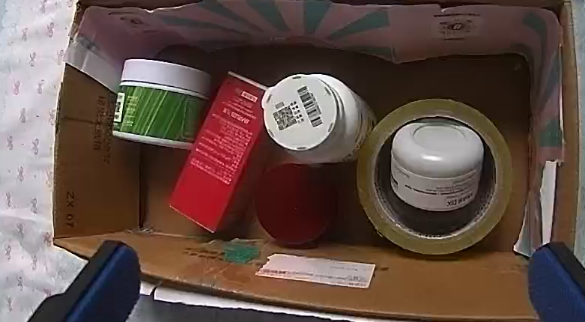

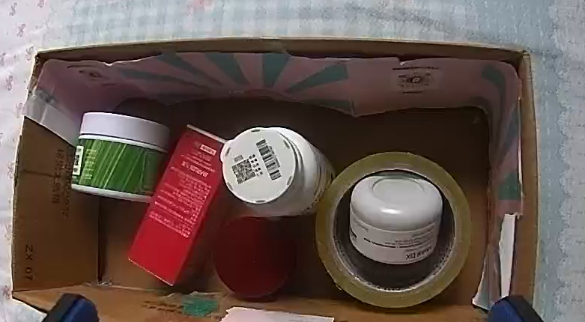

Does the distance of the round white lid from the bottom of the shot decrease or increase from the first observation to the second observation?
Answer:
decrease
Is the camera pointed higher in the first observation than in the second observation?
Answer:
no
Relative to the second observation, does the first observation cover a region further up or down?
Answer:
down
